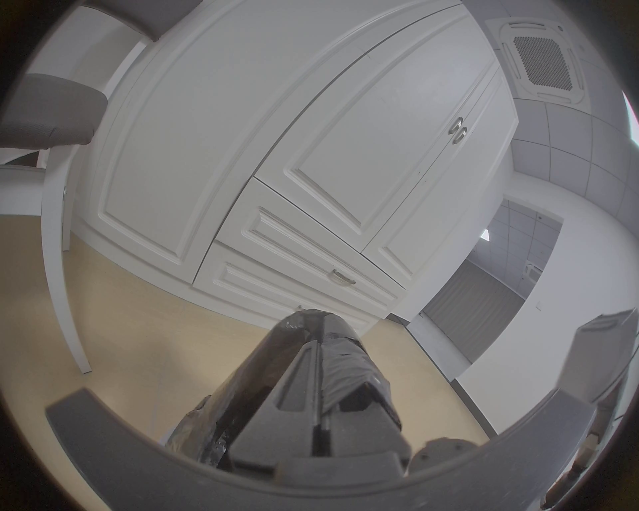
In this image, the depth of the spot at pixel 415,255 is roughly 67 centimetres.
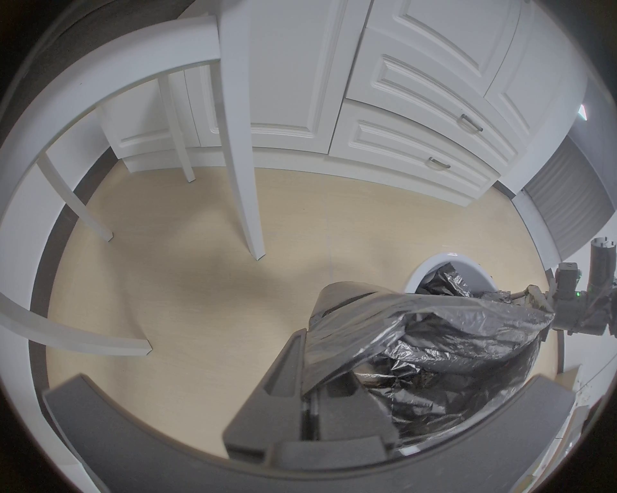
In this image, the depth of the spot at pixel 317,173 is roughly 55 centimetres.
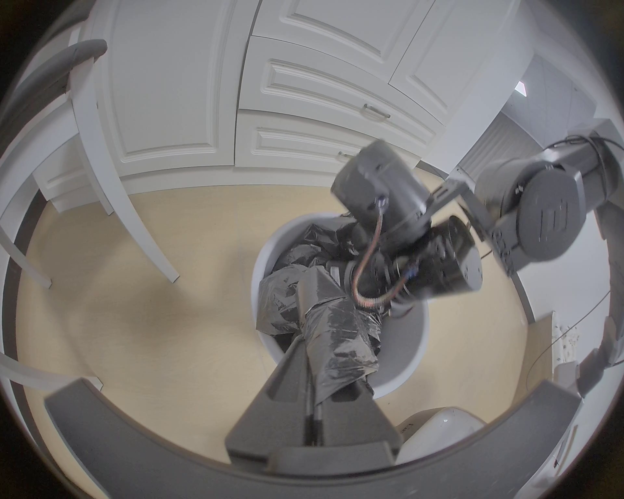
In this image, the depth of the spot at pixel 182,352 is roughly 26 centimetres.
